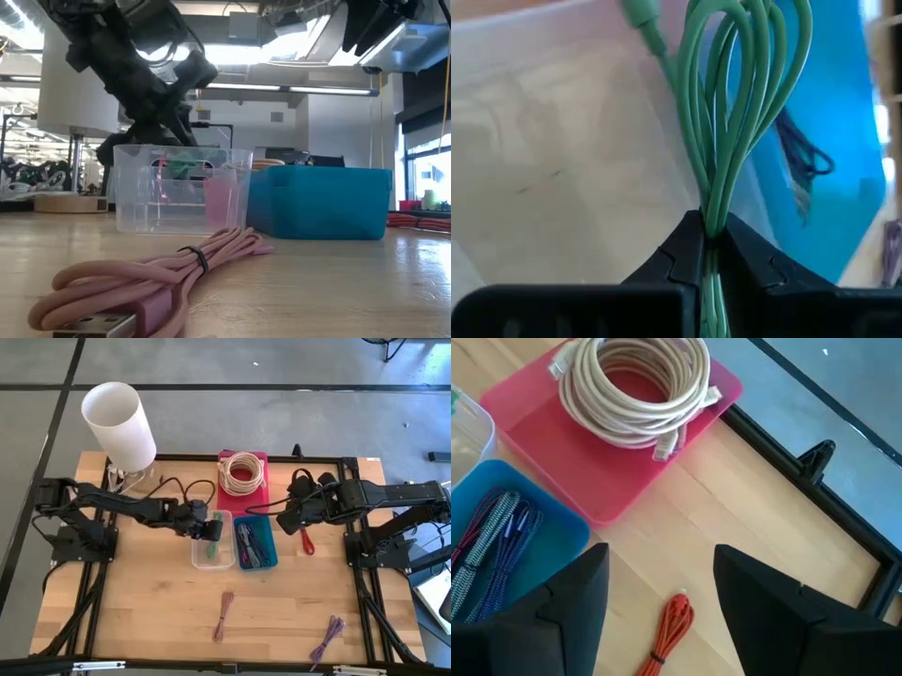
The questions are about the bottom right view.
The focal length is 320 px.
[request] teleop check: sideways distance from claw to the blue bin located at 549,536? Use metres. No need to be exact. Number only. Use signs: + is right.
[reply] -0.10
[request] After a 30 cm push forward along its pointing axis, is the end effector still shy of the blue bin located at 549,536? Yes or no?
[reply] no
